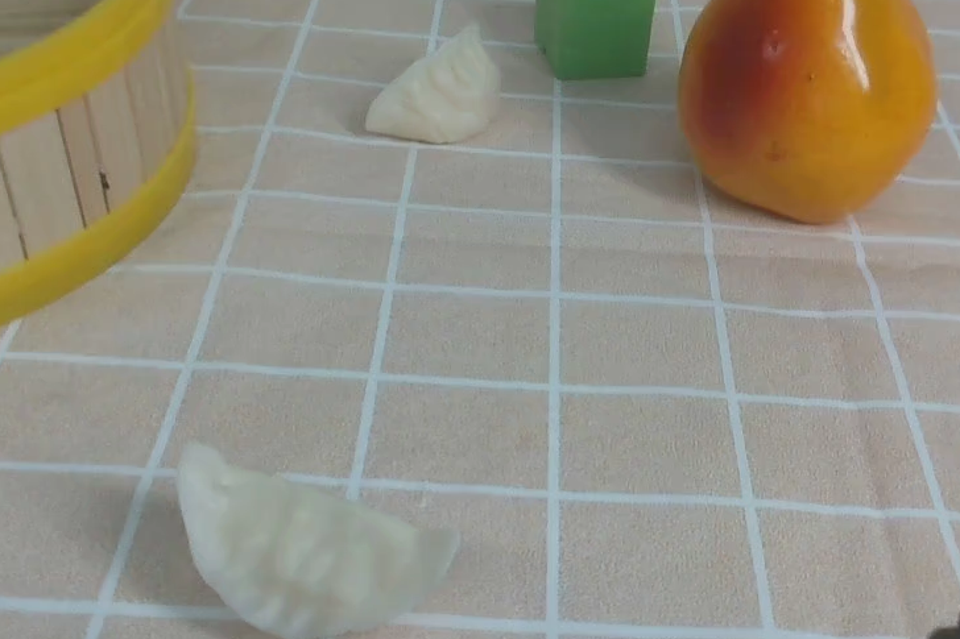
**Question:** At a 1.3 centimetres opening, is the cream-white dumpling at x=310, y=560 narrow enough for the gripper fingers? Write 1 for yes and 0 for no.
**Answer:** 0

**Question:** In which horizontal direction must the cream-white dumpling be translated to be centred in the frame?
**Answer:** right

